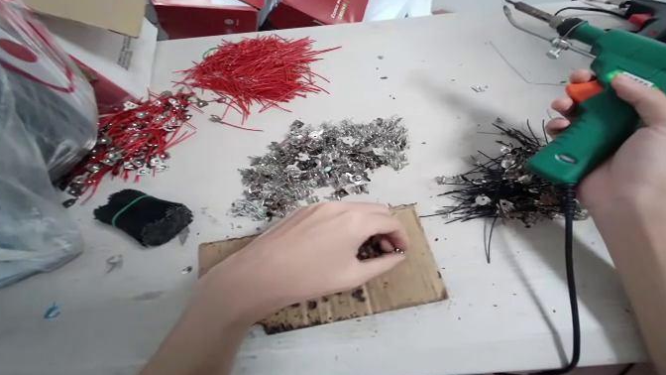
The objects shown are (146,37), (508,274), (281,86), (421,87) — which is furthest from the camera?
(146,37)

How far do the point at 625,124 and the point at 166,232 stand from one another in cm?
40.4

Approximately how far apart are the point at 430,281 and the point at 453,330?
0.163ft

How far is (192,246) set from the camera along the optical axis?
0.338 metres

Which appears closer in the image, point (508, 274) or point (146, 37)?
point (508, 274)

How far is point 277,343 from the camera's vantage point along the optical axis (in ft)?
0.899

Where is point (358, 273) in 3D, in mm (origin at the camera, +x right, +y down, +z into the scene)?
(20, 79, 225)

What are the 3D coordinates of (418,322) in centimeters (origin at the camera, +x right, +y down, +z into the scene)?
(7.1, 14.3, 25.8)

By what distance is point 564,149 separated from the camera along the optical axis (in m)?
0.215

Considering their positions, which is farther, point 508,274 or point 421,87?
point 421,87

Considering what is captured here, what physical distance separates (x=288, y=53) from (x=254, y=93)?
0.342 feet

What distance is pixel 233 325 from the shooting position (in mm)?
201

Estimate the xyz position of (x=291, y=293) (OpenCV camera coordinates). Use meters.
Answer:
(-0.022, 0.084, 0.203)

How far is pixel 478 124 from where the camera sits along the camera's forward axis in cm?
33.8

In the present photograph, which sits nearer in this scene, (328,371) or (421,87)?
(328,371)

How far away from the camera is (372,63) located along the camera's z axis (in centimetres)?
42.2

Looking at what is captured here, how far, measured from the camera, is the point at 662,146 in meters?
0.168

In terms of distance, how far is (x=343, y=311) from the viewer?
26.9cm

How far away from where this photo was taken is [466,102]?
0.357 metres

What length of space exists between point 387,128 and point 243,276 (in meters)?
0.250

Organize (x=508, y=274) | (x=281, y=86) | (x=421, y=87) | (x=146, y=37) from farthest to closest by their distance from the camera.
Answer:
(x=146, y=37), (x=281, y=86), (x=421, y=87), (x=508, y=274)

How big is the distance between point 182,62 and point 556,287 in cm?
59.2

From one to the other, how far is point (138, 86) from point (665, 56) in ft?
1.826
